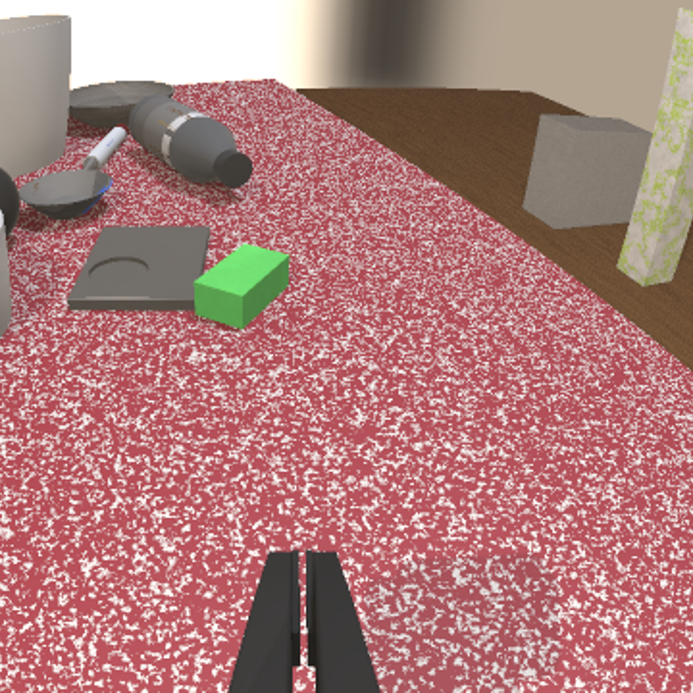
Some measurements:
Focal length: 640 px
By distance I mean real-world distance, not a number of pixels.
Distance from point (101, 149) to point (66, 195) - 95 mm
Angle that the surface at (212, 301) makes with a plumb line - 0°
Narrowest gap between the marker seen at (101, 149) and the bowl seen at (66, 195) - 27 mm
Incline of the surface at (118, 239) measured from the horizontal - 0°
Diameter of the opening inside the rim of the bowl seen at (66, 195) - 77 mm
